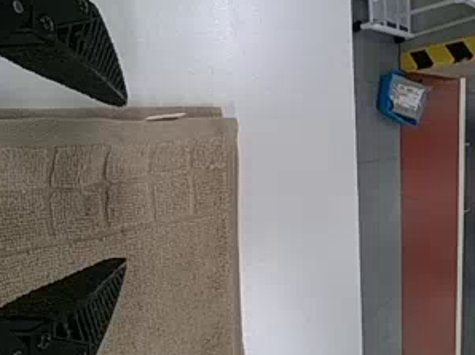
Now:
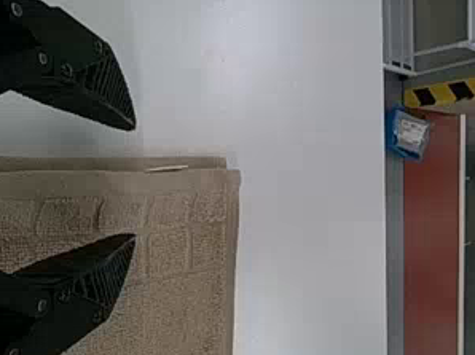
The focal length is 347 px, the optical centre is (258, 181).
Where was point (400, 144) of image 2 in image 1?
[397, 109]
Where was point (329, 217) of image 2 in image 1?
[288, 163]
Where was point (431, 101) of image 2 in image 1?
[428, 63]
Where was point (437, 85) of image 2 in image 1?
[434, 46]
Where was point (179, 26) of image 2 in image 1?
out of view
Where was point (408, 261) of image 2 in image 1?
[406, 229]
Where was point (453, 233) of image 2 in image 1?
[452, 200]
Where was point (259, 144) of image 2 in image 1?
[197, 78]
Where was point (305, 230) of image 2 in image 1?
[259, 176]
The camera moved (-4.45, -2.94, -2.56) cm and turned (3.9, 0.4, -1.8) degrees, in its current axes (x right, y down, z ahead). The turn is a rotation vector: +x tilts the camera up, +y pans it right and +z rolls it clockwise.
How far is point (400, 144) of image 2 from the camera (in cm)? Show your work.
Match in image 1: (397, 109)
Lens distortion: small
Without the rotation = (397, 109) rotated by (-3.9, -0.4, 1.8) degrees = (394, 138)
Shift in x = 394 - 400 = -6 px, too small to triangulate
Depth ~ 185.3 cm
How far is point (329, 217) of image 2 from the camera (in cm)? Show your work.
Match in image 1: (288, 163)
Lens distortion: small
Without the rotation = (288, 163) rotated by (-3.9, -0.4, 1.8) degrees = (286, 188)
Shift in x = 286 - 329 = -43 px
Pixels from centre = 286 - 258 = 28 px
Depth = (focal length * move right - pixels from centre * move ahead) / shift = (347 * (-4.45) - 28 * (-2.56)) / (-43) = (-1544.15 - (-71.68)) / (-43) = -1472.47 / (-43) = 34.2 cm
